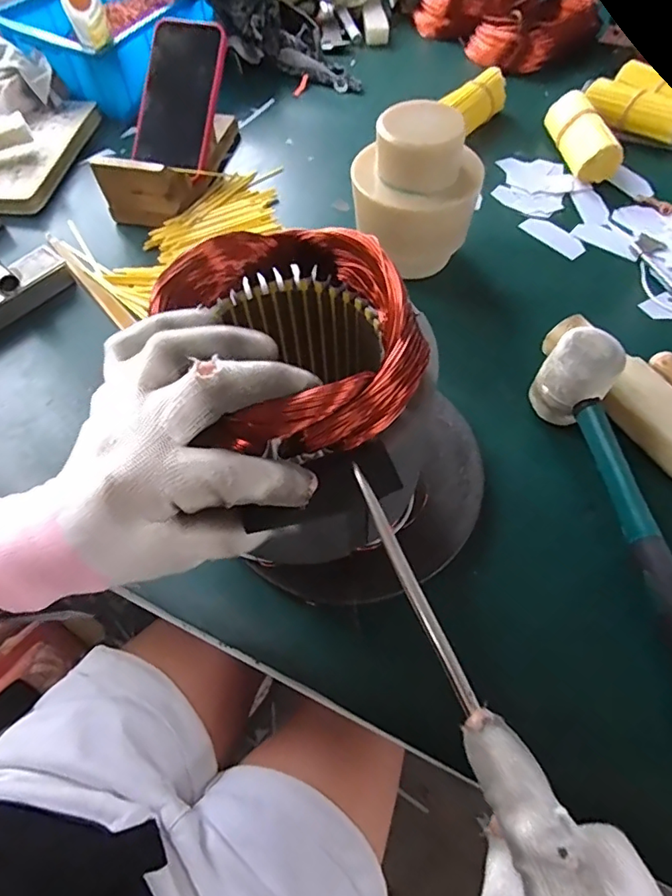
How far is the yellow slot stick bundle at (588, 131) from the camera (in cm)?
57.3
